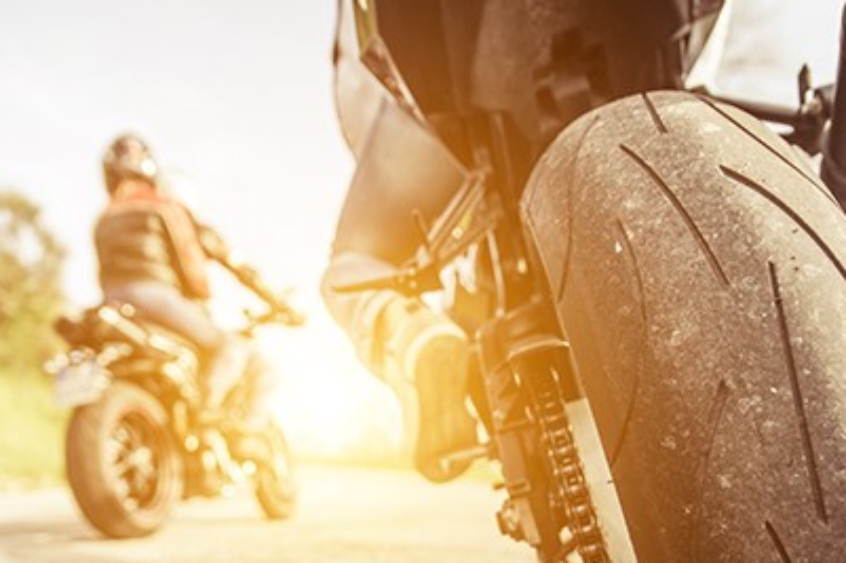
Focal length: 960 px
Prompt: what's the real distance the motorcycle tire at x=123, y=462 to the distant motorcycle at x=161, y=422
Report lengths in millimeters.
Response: 247 mm

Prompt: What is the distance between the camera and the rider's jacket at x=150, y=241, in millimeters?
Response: 4476 mm

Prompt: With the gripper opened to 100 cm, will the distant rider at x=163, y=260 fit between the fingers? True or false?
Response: true

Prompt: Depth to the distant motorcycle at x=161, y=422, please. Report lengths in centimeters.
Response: 413.4 cm

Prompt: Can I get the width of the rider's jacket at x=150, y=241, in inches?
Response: 20.6 in

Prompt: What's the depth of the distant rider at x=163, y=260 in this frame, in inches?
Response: 178.4 in

